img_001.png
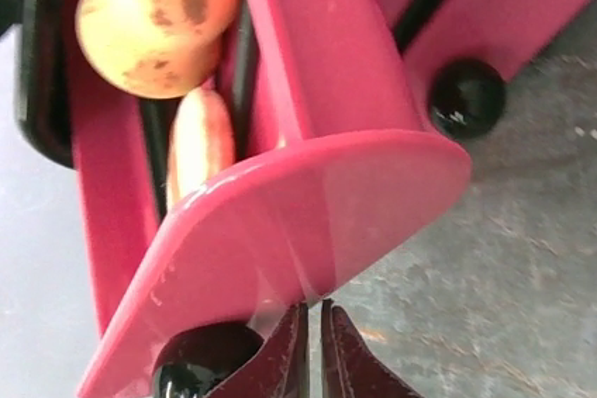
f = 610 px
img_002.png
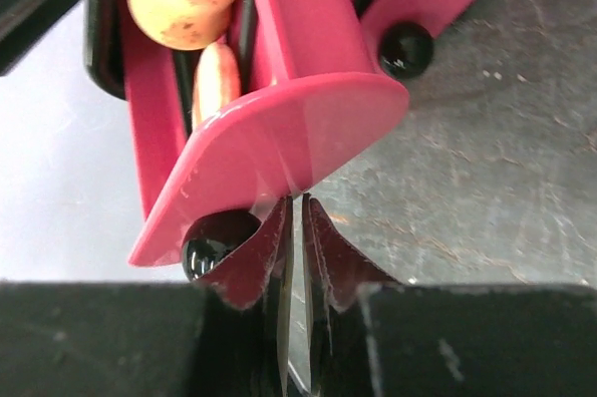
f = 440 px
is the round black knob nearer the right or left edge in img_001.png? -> right
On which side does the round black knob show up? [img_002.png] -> right
